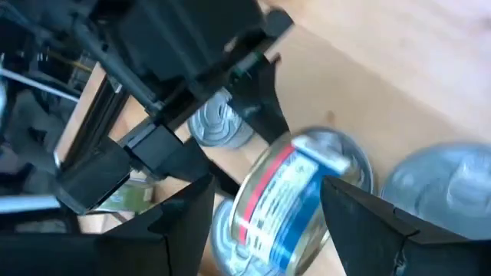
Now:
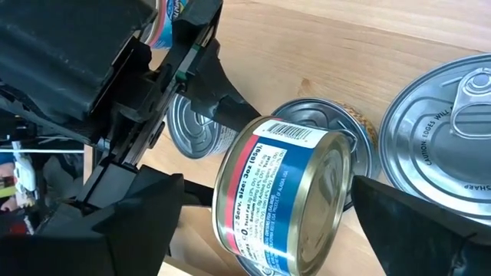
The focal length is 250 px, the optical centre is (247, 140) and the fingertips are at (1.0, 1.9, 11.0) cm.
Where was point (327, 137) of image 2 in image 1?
[351, 166]
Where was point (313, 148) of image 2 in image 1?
[340, 171]
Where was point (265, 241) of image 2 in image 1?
[276, 239]
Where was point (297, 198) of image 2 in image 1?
[314, 215]
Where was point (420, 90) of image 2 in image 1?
[428, 158]
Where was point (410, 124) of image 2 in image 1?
[412, 181]
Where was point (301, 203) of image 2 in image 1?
[314, 221]
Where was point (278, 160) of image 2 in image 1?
[309, 171]
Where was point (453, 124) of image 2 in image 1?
[445, 192]
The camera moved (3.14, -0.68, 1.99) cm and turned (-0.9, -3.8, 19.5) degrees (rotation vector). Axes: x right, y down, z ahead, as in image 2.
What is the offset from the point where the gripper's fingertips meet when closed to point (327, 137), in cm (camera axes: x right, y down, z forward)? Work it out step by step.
Same point in image 1: (351, 166)
Lens distortion: small
Corrected for the turn = (351, 166) rotated by (0.9, 3.8, -19.5) degrees = (373, 123)
Parallax in x = 373 - 327 = 46 px
Pixels from centre = 373 - 247 = 126 px
Depth = (focal length * move right - pixels from centre * move ahead) / parallax = (250 * 3.14 - 126 * 1.99) / 46 = (785 - 250.74) / 46 = 534.26 / 46 = 11.6 cm
Right of the camera = (x - centre x) * depth / focal length = (327 - 247) * 11.6 / 250 = 3.7 cm
Down from the camera = (y - centre y) * depth / focal length = (137 - 140) * 11.6 / 250 = -0.1 cm
Offset = (right, down, depth) - fingertips = (3.7, -0.1, 11.6) - (1.0, 1.9, 11.0) = (2.7, -2.0, 0.6) cm
Between the fingers? maybe
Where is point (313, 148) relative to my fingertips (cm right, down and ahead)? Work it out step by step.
Same point in image 1: (340, 171)
Lens distortion: small
Corrected for the turn = (340, 171) rotated by (0.9, 3.8, -19.5) degrees = (364, 131)
Parallax in x = 364 - 313 = 51 px
Pixels from centre = 364 - 247 = 117 px
Depth = (focal length * move right - pixels from centre * move ahead) / parallax = (250 * 3.14 - 117 * 1.99) / 51 = (785 - 232.83) / 51 = 552.17 / 51 = 10.8 cm
Right of the camera = (x - centre x) * depth / focal length = (313 - 247) * 10.8 / 250 = 2.9 cm
Down from the camera = (y - centre y) * depth / focal length = (148 - 140) * 10.8 / 250 = 0.3 cm
Offset = (right, down, depth) - fingertips = (2.9, 0.3, 10.8) - (1.0, 1.9, 11.0) = (1.9, -1.6, -0.2) cm
Between the fingers? maybe
